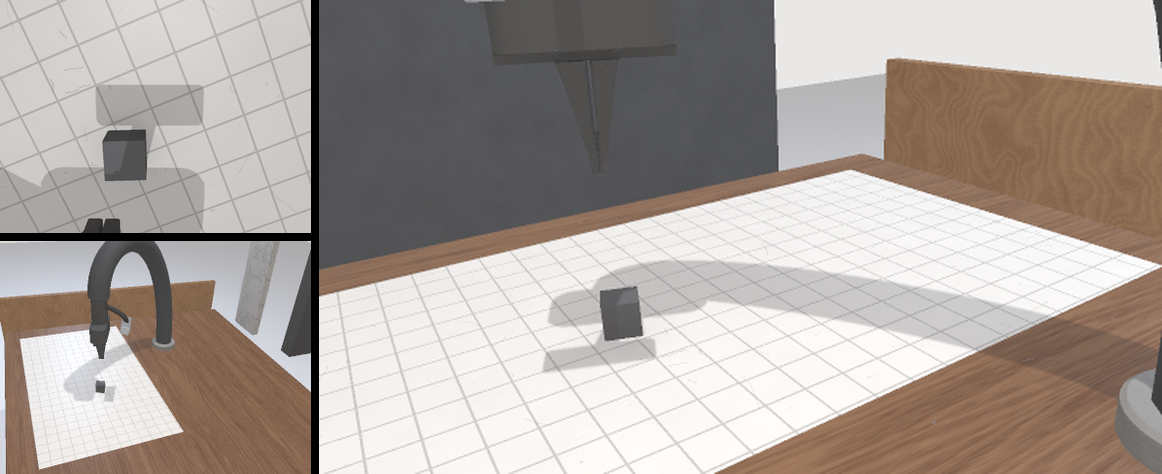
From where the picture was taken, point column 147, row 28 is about twenty-two centimetres away.
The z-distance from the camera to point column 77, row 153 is twenty-four centimetres.
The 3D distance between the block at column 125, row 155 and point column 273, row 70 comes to twelve centimetres.
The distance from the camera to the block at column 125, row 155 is twenty-one centimetres.
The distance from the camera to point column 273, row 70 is twenty-three centimetres.
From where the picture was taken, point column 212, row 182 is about twenty-five centimetres away.
